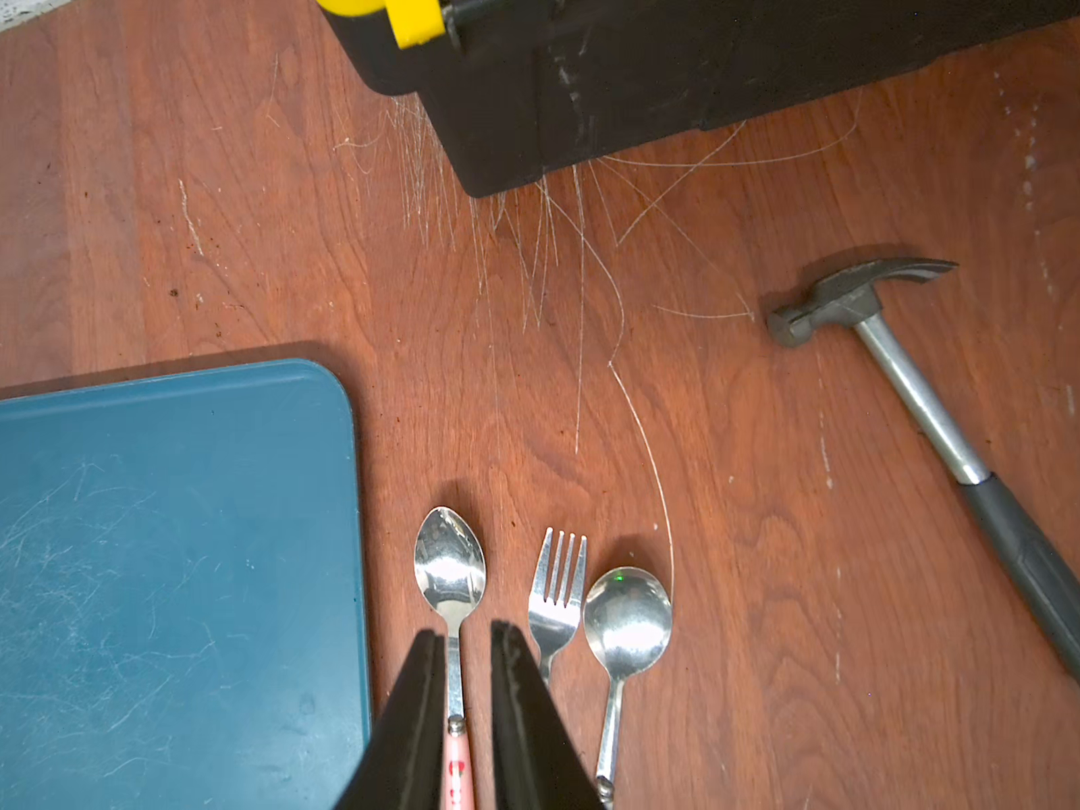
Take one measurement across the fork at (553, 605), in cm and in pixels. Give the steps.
Real size ≈ 2.4 cm
Edge pixels: (528, 602), (580, 609)
Apparent size = sqrt((580 - 528)^2 + (609 - 602)^2) = 52 px
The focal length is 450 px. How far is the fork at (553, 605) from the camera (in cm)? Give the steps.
Distance = focal length * real size / apparent size = 450 * 2.4 / 52 = 20.8 cm
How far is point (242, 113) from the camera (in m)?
0.280
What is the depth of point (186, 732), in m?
0.245
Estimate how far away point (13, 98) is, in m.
0.324
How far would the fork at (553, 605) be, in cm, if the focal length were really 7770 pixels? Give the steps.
Distance = focal length * real size / apparent size = 7770 * 2.4 / 52 = 358.6 cm
